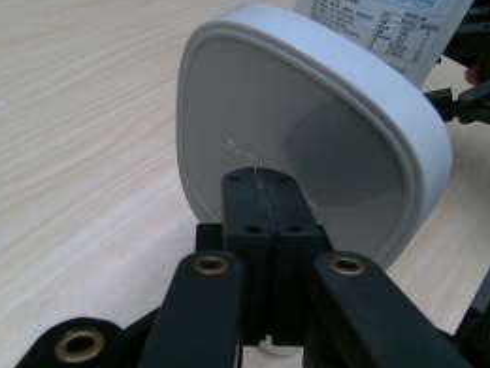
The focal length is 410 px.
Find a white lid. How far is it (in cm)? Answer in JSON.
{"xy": [298, 106], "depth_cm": 8.6}
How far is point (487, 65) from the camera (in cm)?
29.2
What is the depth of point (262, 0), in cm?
49.4
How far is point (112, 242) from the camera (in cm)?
25.5
